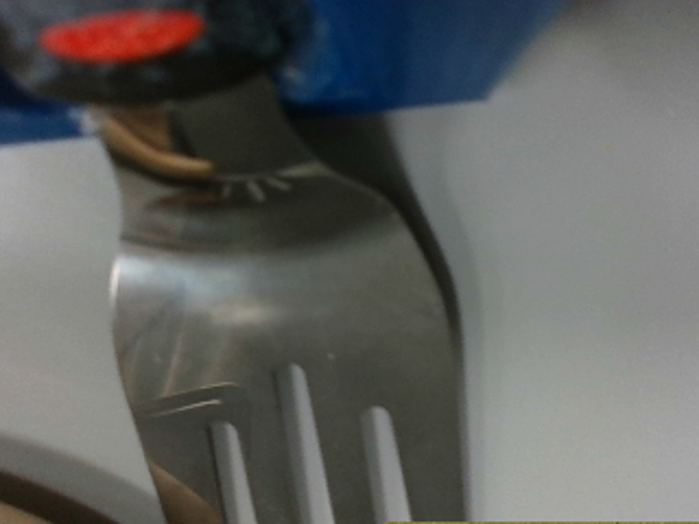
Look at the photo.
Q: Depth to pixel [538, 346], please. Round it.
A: ~9 centimetres.
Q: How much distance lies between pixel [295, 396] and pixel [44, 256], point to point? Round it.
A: ~4 centimetres.
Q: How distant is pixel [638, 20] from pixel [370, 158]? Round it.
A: ~3 centimetres.
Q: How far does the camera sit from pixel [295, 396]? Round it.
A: ~9 centimetres.
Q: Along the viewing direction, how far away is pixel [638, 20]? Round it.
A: ~7 centimetres.
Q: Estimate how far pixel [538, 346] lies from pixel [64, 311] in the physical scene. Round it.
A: ~6 centimetres.
